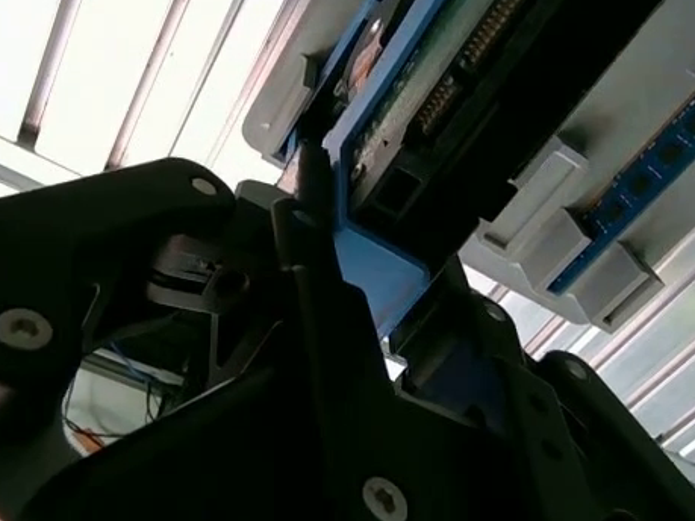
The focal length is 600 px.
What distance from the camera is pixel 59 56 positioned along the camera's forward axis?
0.807ft

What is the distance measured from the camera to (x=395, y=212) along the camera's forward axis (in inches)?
4.84

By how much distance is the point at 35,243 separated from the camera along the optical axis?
0.081m

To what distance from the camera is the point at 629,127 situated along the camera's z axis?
0.261m

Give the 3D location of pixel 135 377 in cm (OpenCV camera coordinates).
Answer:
(-45.8, 25.3, 127.8)

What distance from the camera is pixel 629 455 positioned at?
0.340ft

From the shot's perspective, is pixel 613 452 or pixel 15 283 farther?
pixel 613 452

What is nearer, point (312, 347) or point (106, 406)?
point (312, 347)

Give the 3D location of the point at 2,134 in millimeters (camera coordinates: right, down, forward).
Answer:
(-157, -57, 263)

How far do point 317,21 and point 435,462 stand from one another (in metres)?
0.199

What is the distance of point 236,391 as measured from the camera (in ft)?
0.262

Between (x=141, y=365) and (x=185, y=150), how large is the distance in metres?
0.938

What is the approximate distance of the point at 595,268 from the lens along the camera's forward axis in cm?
29.8

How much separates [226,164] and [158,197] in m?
0.177

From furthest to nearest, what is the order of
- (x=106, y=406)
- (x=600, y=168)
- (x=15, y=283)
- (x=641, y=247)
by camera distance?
(x=106, y=406), (x=641, y=247), (x=600, y=168), (x=15, y=283)

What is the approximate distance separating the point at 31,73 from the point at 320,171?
18.1 centimetres

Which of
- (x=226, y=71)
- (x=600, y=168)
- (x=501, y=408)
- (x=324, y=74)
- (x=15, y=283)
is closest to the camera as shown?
(x=15, y=283)

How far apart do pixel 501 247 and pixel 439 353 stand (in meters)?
0.165

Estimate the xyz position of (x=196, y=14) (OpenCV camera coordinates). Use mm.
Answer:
(-61, -100, 238)

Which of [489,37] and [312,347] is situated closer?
[312,347]

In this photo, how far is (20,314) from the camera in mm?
69

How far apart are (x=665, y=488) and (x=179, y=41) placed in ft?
0.747

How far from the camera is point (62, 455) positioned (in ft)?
0.220
